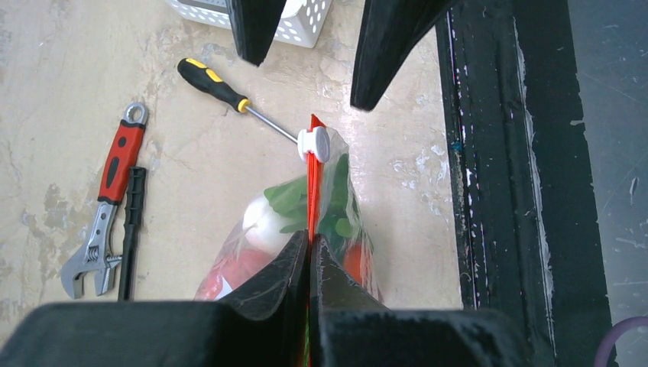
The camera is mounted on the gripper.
- Along the approach vector, what's the offset from the TCP to the screwdriver at (201, 76)?
A) 1240 millimetres B) 130 millimetres C) 585 millimetres D) 276 millimetres
- D
- Looking at the image, is the screwdriver at (201, 76) situated on the gripper's left or right?
A) left B) right
- A
